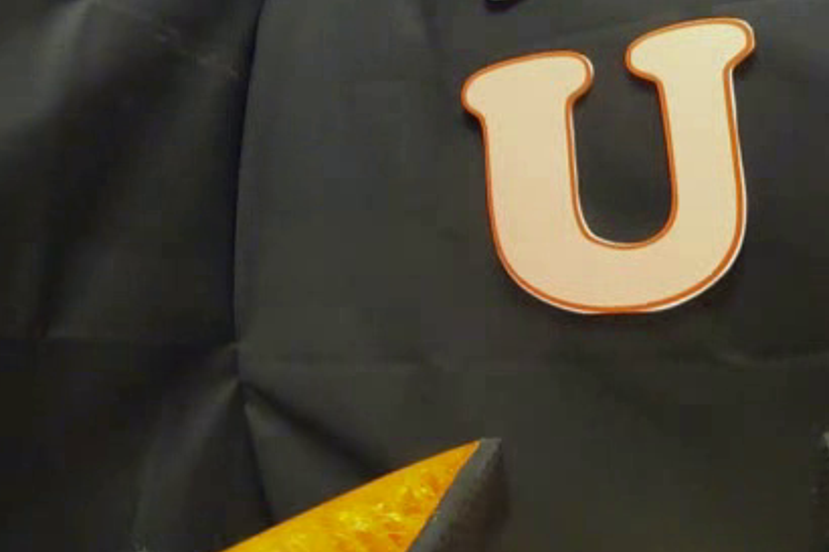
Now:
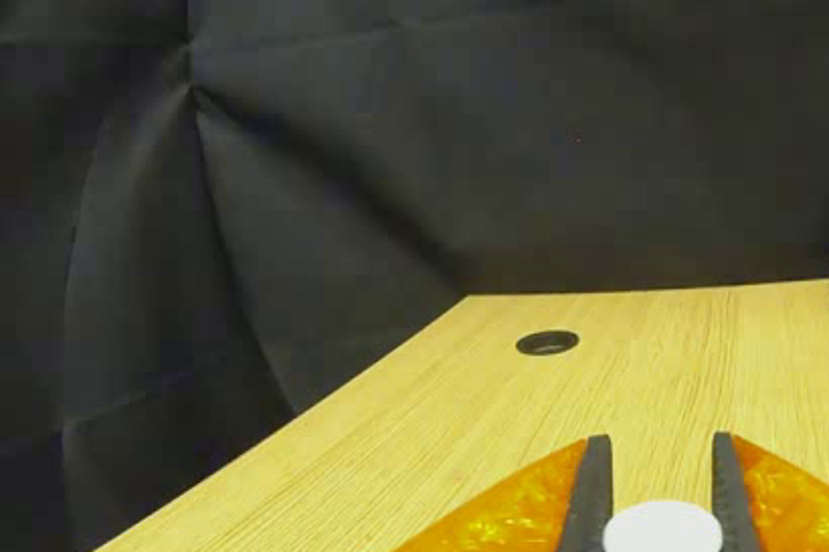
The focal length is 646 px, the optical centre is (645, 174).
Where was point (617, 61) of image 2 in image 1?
[630, 412]
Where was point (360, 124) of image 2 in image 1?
[397, 438]
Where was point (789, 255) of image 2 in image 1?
out of view
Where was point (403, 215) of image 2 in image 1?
hidden
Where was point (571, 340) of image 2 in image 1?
out of view
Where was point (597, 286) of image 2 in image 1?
out of view
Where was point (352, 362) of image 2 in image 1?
out of view
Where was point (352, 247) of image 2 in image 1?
hidden
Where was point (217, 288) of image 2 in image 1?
hidden
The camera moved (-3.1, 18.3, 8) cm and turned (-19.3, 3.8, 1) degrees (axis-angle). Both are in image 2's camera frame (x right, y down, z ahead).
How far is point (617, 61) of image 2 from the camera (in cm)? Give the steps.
Match in image 1: (630, 412)
Lens distortion: too large to triangulate
Estimated depth ≈ 61.8 cm
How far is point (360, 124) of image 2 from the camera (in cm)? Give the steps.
Match in image 1: (397, 438)
Lens distortion: too large to triangulate
Estimated depth ≈ 64.4 cm
